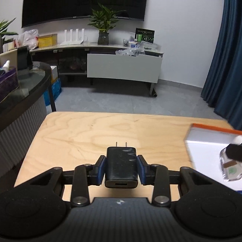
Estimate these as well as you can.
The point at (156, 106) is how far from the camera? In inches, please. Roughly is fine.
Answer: Maybe 47 in.
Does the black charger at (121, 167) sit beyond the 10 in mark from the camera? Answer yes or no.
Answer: no
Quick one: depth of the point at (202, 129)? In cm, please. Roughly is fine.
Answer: Its depth is about 27 cm.
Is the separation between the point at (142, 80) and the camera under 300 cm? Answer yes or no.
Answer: yes
